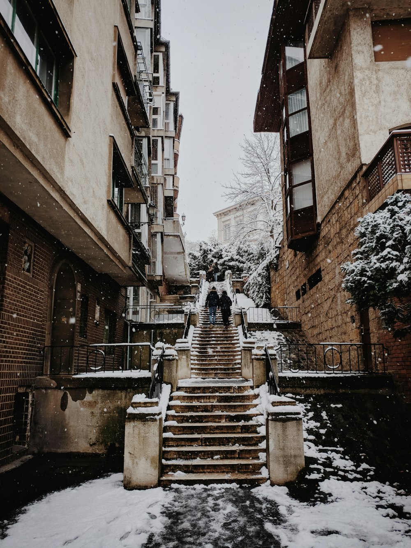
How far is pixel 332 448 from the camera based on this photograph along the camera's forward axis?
25.4ft

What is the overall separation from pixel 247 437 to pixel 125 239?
730 cm

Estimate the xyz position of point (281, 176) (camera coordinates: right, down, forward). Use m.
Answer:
(4.32, -5.52, 22.31)

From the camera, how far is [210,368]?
12.0 m

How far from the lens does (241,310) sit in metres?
15.4

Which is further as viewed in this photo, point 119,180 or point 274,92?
point 274,92

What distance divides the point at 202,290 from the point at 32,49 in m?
17.5

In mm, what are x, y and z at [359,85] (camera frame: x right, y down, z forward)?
(4497, -5496, 11469)

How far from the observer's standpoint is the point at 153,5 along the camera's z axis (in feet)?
66.9

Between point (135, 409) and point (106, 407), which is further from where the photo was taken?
point (106, 407)

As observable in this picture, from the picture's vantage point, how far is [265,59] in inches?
818

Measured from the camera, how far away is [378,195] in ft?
31.6

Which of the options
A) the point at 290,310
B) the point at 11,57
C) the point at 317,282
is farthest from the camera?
the point at 290,310

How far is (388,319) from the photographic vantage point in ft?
24.5

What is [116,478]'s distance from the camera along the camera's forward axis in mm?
7125

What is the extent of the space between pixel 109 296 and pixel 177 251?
940cm

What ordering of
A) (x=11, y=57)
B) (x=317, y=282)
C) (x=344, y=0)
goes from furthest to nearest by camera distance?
(x=317, y=282)
(x=344, y=0)
(x=11, y=57)

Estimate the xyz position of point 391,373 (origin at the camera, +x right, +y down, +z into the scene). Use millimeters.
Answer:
(4476, 2379, 9453)

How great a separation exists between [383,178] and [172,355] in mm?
6697

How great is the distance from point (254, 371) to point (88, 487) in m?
4.52

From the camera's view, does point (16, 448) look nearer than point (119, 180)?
Yes

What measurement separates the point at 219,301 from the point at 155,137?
485 inches

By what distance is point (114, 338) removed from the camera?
15.7 m
